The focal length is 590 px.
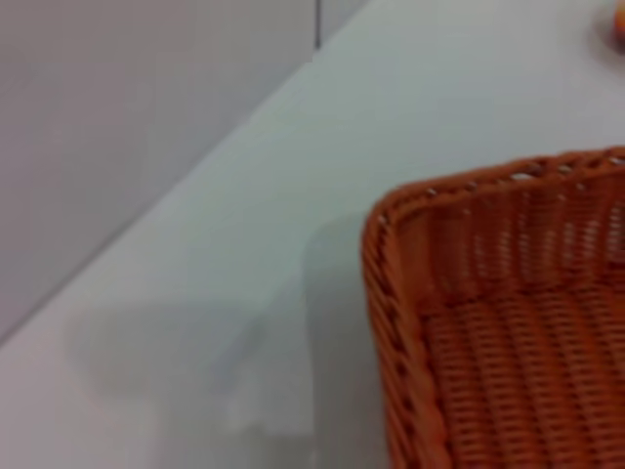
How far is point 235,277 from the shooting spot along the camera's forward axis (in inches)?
13.86

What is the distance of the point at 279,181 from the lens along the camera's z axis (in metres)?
0.379

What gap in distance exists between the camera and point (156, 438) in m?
0.314

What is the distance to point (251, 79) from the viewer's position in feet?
1.240

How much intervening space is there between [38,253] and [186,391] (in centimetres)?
10.6

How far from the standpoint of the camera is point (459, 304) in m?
0.337

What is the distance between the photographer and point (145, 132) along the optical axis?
32.4 cm

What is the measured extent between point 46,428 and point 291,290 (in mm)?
150

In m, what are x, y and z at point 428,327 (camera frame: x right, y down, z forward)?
(0.068, 0.051, 0.333)

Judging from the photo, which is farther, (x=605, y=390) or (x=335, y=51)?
(x=335, y=51)

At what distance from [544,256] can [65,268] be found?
269mm

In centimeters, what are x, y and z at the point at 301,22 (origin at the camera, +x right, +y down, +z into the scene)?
(-0.3, -13.8, 38.6)

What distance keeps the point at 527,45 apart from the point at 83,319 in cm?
34.6

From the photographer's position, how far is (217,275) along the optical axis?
1.159 feet

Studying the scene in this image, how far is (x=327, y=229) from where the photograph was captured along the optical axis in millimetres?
365

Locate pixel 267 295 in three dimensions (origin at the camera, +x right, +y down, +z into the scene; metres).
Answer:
(-0.023, 0.034, 0.346)

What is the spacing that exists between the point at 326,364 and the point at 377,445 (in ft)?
0.160

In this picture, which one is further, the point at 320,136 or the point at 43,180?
the point at 320,136

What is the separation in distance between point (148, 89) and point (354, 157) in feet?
0.459

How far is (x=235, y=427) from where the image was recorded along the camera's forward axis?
1.034 ft
